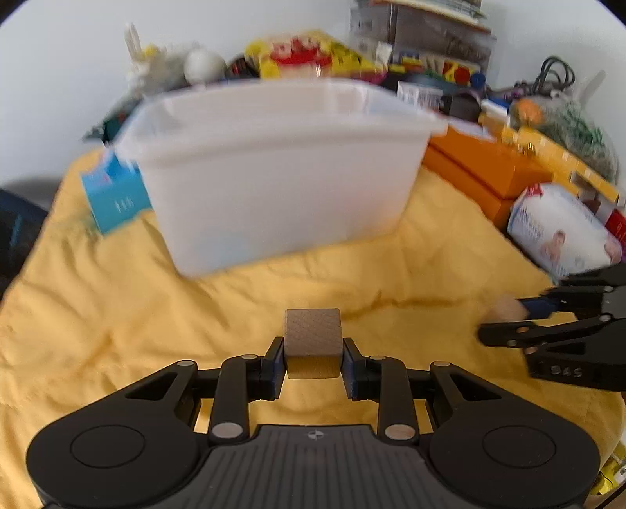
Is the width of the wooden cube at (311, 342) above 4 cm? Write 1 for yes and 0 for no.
0
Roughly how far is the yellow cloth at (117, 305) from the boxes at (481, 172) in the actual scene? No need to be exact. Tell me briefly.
roughly 46 cm
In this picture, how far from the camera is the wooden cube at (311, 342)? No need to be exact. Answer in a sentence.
It's roughly 13 cm from the lens.
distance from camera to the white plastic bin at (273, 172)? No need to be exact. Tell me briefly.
20 cm or so.
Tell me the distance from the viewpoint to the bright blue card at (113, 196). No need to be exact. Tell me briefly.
27 cm, roughly.
